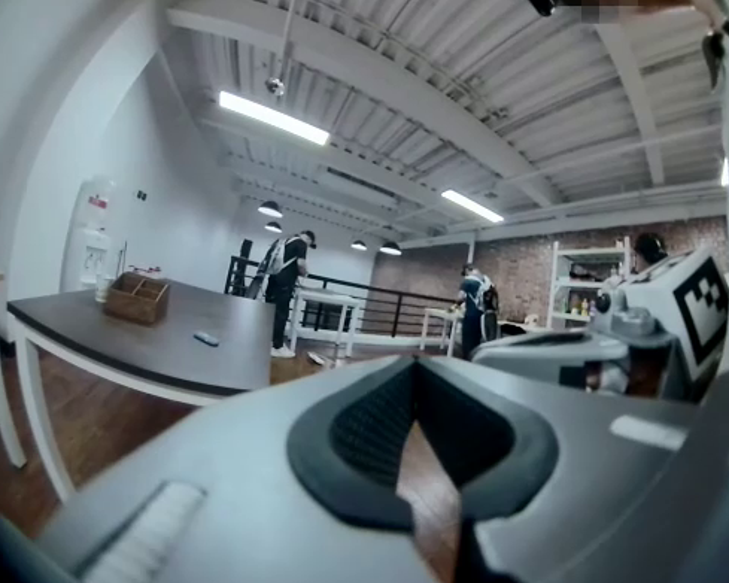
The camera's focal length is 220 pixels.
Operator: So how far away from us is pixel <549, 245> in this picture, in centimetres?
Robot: Its depth is about 315 centimetres.
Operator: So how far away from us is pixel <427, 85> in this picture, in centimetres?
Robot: Pixel <427, 85> sits about 157 centimetres away.
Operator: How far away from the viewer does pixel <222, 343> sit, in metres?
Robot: It's about 0.73 metres away.
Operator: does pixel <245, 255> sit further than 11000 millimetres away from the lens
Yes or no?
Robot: no
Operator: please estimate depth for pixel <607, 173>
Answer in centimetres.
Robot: About 170 centimetres.
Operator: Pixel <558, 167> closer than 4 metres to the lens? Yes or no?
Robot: yes
